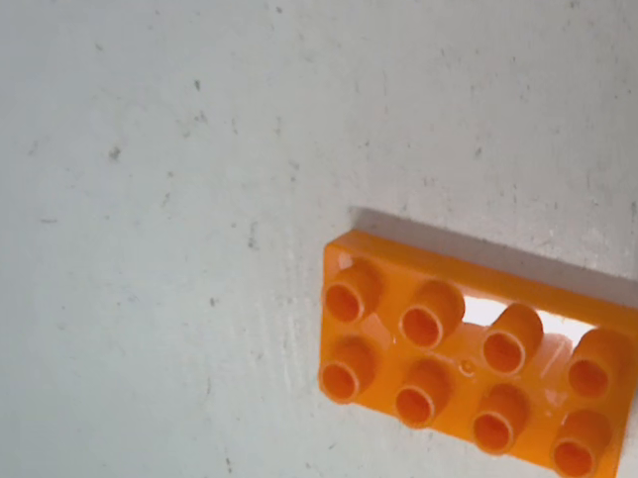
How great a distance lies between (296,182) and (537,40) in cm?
5.5

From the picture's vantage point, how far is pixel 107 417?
0.612ft

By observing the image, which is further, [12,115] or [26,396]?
[26,396]

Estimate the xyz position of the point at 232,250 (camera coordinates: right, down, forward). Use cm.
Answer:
(-1.6, 0.2, 15.2)

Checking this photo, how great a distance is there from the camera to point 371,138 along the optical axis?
127mm

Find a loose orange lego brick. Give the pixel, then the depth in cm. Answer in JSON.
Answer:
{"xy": [482, 362], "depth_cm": 11.7}

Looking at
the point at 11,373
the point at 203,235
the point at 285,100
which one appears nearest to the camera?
the point at 285,100

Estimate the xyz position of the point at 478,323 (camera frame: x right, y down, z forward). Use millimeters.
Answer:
(30, 14, 119)

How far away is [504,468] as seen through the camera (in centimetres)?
13.5

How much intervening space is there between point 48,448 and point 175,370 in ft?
0.166

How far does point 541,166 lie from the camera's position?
0.112m

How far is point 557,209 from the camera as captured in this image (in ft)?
0.371

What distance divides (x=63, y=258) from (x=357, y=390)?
0.080 meters

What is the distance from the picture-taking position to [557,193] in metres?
0.112

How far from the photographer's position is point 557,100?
107 millimetres

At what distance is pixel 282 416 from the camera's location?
16.0cm

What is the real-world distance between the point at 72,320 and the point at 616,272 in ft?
0.422

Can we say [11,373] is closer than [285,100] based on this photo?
No
